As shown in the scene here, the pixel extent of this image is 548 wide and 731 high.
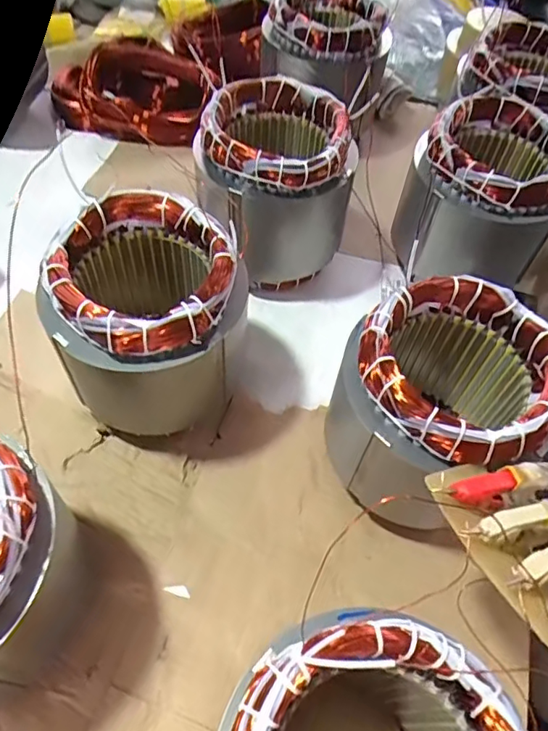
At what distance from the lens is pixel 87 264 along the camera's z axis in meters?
0.423

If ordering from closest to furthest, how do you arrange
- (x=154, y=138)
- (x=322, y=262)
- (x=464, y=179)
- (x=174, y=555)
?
(x=174, y=555) → (x=464, y=179) → (x=322, y=262) → (x=154, y=138)

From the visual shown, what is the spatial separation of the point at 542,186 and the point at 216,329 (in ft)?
1.023

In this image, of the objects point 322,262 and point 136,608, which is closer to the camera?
point 136,608

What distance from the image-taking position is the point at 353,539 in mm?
448

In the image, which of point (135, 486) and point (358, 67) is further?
point (358, 67)

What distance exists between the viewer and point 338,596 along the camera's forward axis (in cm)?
42.7

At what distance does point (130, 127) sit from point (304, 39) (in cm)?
25.4

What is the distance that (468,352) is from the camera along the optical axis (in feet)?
1.424

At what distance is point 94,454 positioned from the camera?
1.544 feet

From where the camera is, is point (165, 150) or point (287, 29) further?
point (165, 150)

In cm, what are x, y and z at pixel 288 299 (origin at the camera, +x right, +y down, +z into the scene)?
(1.6, -7.3, 59.0)

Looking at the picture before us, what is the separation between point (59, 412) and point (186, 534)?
0.538 feet

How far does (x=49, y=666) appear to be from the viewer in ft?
1.249

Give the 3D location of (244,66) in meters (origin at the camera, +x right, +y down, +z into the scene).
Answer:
(-0.046, -0.467, 0.836)

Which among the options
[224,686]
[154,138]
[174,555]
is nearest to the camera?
[224,686]

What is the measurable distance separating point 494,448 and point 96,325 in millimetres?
266

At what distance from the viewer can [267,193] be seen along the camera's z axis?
0.482m

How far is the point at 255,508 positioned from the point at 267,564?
4.7 centimetres

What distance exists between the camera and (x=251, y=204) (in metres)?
0.494

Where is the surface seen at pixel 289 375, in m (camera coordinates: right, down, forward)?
(0.016, 0.010, 0.534)

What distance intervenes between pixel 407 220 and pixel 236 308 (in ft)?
0.875

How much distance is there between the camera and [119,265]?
45.8 centimetres
